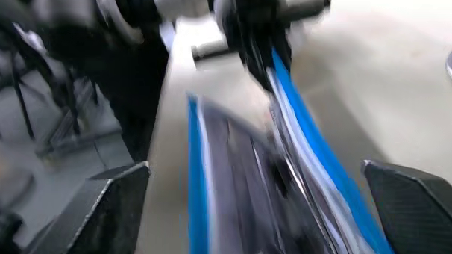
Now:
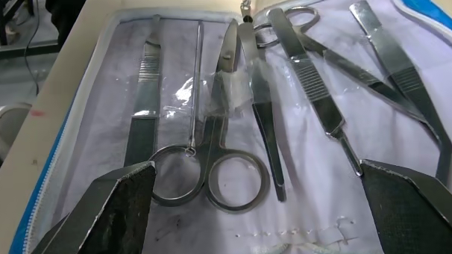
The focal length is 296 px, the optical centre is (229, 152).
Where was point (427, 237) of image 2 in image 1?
on the gripper
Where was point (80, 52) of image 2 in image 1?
[163, 201]
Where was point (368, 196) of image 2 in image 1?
on the gripper
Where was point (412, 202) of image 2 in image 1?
on the gripper
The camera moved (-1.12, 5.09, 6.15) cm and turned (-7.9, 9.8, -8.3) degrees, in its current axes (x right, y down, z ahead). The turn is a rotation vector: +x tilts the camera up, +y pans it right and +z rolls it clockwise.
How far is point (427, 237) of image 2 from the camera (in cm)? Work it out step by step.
Match in image 1: it moves with the camera, so can't triangulate
Depth by eye ≈ 6.5 cm
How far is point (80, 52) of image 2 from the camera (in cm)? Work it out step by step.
Match in image 1: (163, 201)
Lens distortion: small
Corrected for the turn = (163, 201) rotated by (7.9, -9.8, 8.3) degrees = (105, 147)
Disparity in y = 147 - 52 = 95 px
Pixels from centre = 147 - 152 = -5 px
Depth = (focal length · move down - pixels from centre · move ahead) / disparity = (296 · 5.09 - (-5) · 6.15) / 95 = (1506.64 - (-30.75)) / 95 = 1537.39 / 95 = 16.2 cm
